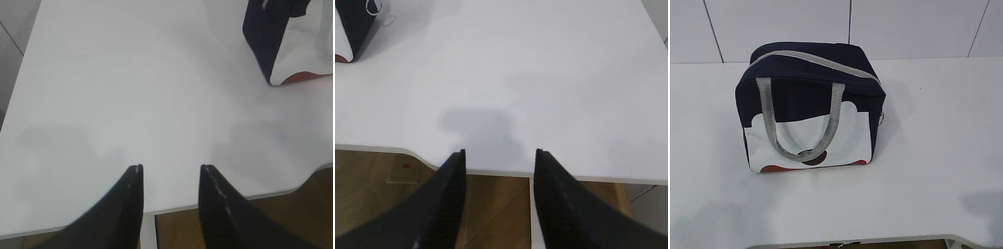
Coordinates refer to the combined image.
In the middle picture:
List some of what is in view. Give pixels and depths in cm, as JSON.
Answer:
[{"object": "lunch bag", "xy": [353, 23], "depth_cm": 38.3}]

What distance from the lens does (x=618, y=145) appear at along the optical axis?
14.22 inches

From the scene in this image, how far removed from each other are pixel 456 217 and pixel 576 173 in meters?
0.259

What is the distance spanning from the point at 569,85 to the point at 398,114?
269mm

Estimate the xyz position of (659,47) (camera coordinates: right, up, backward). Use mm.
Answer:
(307, 133, -505)

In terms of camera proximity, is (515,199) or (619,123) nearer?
(619,123)

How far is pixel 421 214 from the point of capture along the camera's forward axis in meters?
0.071

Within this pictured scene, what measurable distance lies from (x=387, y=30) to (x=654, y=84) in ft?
1.565

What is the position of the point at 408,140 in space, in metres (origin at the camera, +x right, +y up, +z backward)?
(-0.124, -0.033, -0.337)

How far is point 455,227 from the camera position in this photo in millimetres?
98

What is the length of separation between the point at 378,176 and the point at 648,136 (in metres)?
1.099

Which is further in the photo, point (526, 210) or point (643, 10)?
point (526, 210)

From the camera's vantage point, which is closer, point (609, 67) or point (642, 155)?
point (642, 155)

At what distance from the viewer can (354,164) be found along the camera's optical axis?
115.1cm

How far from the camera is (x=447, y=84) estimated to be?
1.307 ft

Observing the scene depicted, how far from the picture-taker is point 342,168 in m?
1.138

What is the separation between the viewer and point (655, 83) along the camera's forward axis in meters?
0.443

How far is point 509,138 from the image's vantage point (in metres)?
0.352
